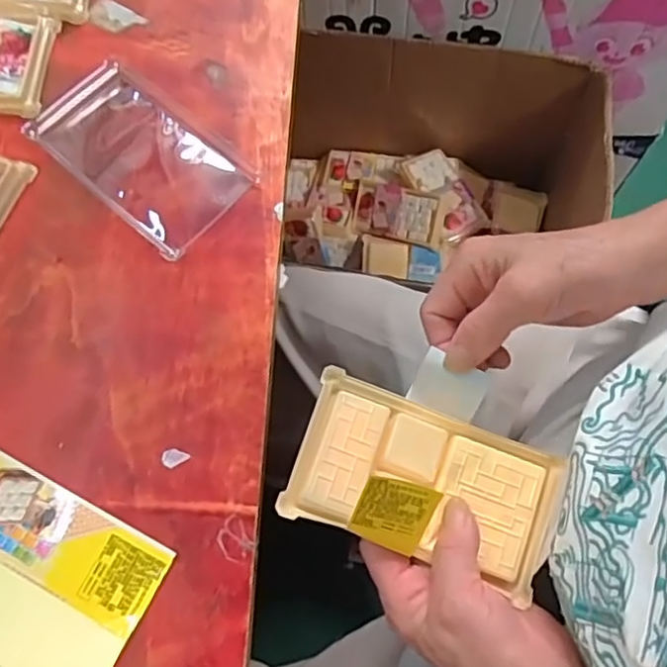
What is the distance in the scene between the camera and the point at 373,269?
2.838 feet

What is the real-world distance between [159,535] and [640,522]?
8.99 inches

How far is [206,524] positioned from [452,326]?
168 millimetres

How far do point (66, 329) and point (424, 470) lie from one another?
219 mm

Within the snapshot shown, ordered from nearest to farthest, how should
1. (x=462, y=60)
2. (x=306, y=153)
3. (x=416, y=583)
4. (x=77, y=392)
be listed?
(x=416, y=583) → (x=77, y=392) → (x=462, y=60) → (x=306, y=153)

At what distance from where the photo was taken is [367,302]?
1.795 ft

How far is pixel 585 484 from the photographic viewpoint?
0.29 meters

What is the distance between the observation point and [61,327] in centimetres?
36.3

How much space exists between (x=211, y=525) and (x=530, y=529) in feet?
0.55

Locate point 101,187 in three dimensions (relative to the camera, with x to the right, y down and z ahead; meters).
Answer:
(-0.146, -0.092, 0.391)

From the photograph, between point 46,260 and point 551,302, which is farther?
point 46,260

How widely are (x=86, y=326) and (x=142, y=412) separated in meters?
0.06

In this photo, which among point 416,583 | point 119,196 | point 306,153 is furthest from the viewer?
point 306,153

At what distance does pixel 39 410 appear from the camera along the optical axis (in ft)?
1.14

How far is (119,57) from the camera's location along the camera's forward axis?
1.380ft

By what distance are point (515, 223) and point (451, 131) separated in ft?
0.50

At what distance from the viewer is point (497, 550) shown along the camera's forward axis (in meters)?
0.32

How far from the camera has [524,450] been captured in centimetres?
33.9

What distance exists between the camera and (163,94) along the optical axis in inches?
16.23

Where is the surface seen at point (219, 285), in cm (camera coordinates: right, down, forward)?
(-6.8, -2.8, 37.0)

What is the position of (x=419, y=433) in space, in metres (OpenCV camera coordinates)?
(0.046, 0.054, 0.336)

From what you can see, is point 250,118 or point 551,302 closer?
point 551,302
